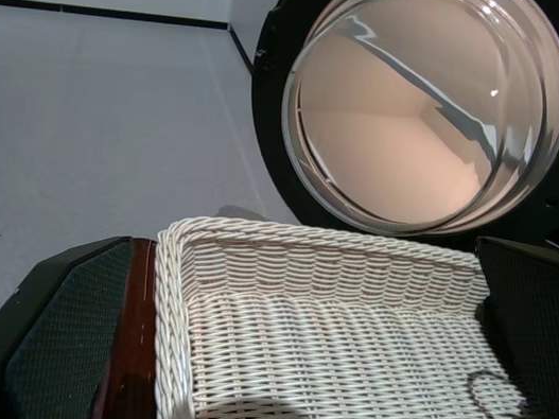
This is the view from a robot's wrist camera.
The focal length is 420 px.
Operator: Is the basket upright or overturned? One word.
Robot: Upright
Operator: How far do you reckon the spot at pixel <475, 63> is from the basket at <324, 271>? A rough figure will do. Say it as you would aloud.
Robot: two hundred thirty-five millimetres
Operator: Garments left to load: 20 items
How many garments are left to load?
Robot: 20 items
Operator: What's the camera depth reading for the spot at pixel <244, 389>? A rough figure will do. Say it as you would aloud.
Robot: two hundred eighty-three millimetres
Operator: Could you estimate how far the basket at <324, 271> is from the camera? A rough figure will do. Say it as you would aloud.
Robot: three hundred fifty-seven millimetres
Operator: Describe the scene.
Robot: A white woven basket sits between the dark gripper fingers at the bottom of the view. Behind it is a round, clear glass door with a black rim, like that of a front-loading washer or dryer. A plain grey floor stretches away on the left.
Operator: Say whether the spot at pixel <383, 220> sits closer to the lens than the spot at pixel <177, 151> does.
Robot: yes
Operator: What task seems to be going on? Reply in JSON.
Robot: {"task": "handling laundry"}
